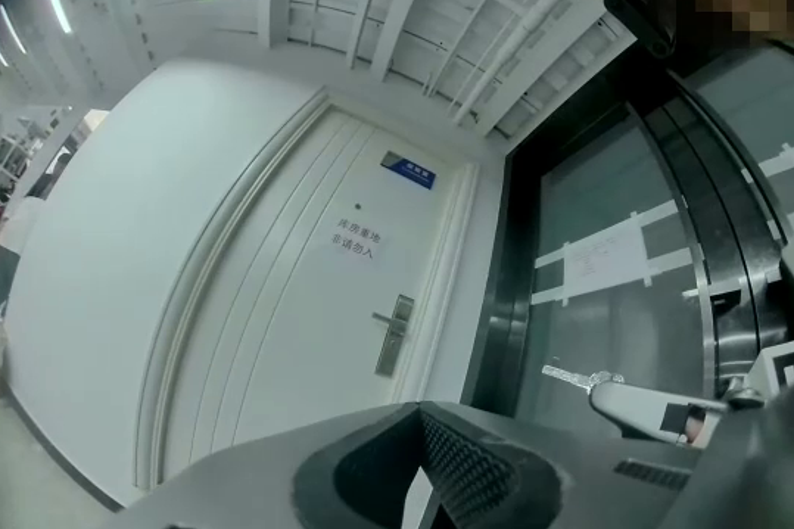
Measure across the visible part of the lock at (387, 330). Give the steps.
True size: about 31.1 cm
Opposite edges: (376, 371), (397, 298)
Size in pixels = sqrt((397 - 376)^2 + (371 - 298)^2) = 76 px
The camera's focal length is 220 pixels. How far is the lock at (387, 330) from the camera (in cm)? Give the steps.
Depth = focal length * true size / size in pixels = 220 * 31.1 / 76 = 90.0 cm
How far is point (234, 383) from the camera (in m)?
0.648
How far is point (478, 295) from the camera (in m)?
1.041
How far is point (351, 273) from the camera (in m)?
0.882
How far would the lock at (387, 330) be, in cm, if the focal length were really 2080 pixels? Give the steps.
Depth = focal length * true size / size in pixels = 2080 * 31.1 / 76 = 851.2 cm
